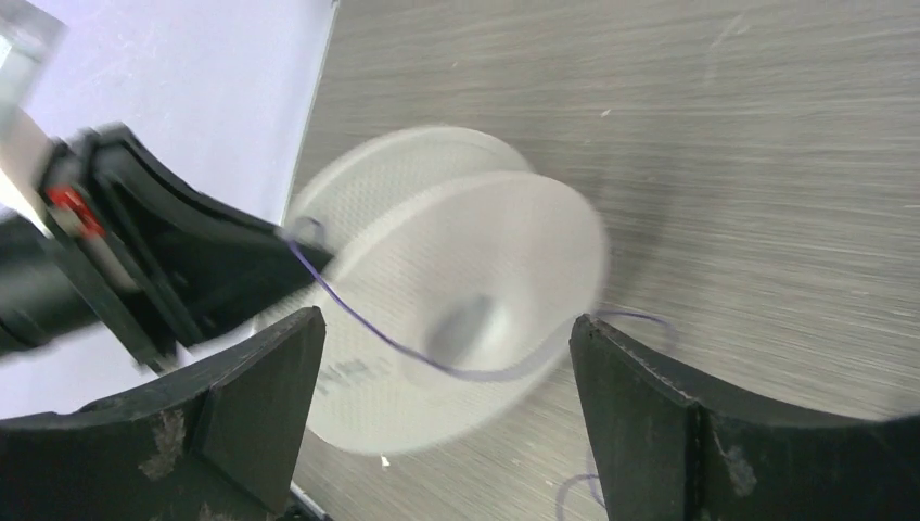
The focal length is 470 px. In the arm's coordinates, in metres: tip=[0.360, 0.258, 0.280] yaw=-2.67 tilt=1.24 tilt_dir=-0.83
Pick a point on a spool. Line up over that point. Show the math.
Spool: pixel (456, 327)
Where the gripper would land: (663, 364)
Gap right in the image: about -0.063 m
Gap up in the image: about 0.014 m
Image right, in the arm's axes = (cos(yaw), sin(yaw)) = (cos(-2.67), sin(-2.67)) = (-0.891, -0.454)
Image up, in the arm's axes = (-sin(yaw), cos(yaw)) = (0.454, -0.891)
Move = gap right * image right + gap up * image up = -0.063 * (-0.891, -0.454) + 0.014 * (0.454, -0.891) = (0.062, 0.016) m
Target = tip + move = (0.360, 0.258) + (0.062, 0.016) = (0.422, 0.274) m
Length of the move = sqrt(0.062^2 + 0.016^2) = 0.064 m
Already lined up (within 0.02 m)? 0.064 >= 0.02, so no
